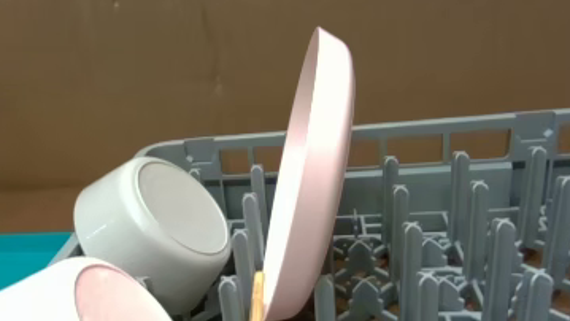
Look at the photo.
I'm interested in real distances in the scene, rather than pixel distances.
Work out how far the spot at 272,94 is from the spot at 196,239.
It comes to 30.4cm.

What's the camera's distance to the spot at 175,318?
About 34.9cm from the camera.

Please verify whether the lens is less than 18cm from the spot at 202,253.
Nope

